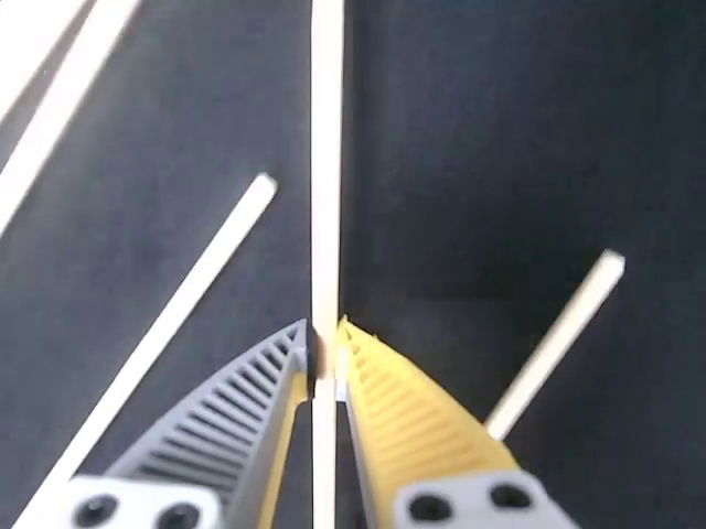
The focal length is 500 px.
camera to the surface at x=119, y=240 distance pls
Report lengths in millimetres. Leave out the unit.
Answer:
134
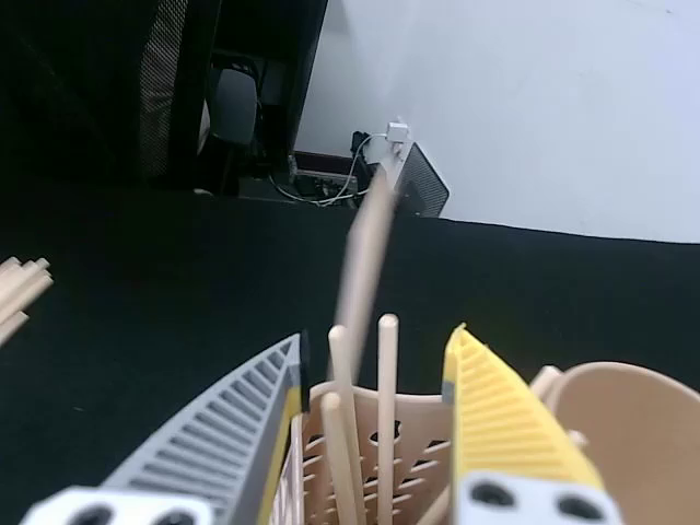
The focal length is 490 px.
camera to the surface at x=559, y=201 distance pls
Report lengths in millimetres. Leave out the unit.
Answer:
895
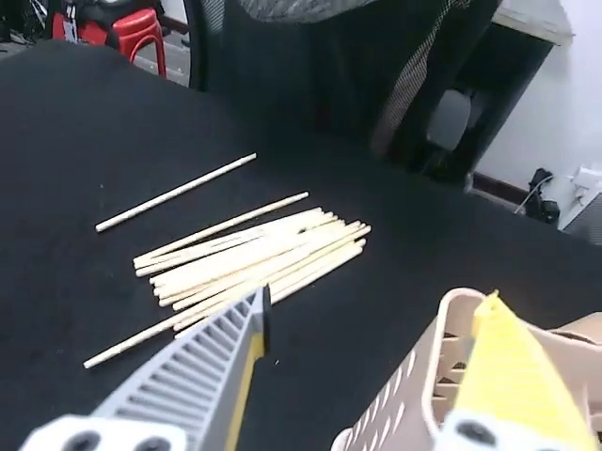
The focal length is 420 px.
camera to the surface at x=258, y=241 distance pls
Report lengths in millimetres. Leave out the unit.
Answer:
421
